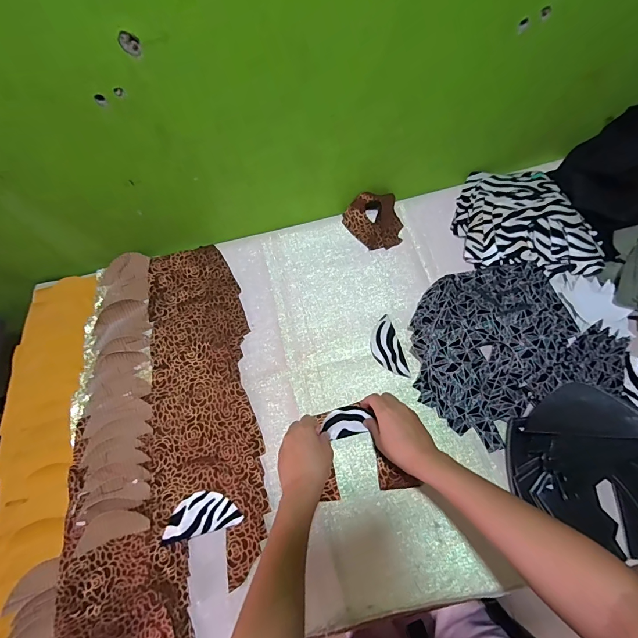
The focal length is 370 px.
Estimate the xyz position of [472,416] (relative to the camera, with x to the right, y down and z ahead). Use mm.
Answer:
(216, 138, 524)

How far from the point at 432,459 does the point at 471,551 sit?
15.2 cm

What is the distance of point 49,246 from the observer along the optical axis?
2.067ft

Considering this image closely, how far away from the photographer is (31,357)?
2.006 feet

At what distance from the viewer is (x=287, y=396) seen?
567 millimetres

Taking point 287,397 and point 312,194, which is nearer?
point 287,397

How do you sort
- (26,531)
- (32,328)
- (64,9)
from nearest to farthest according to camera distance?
(64,9), (26,531), (32,328)

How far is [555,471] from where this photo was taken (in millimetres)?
456

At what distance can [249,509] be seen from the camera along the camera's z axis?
0.503m

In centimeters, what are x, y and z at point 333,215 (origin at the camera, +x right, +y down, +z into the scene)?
(2.8, -19.2, 69.0)

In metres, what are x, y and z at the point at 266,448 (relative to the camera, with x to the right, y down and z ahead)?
(-0.076, 0.189, 0.539)

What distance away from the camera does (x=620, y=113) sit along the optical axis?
0.627 meters

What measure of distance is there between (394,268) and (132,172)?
0.428 meters

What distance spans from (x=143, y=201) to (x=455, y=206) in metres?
0.532

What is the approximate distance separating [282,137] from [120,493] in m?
0.551

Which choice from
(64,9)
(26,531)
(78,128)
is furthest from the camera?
(26,531)

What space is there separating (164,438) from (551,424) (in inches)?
20.96

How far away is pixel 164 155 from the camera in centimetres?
51.5

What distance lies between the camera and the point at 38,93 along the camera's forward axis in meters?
0.416

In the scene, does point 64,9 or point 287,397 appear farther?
point 287,397

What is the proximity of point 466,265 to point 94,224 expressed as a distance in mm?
615

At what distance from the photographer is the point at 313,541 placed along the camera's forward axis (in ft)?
1.590
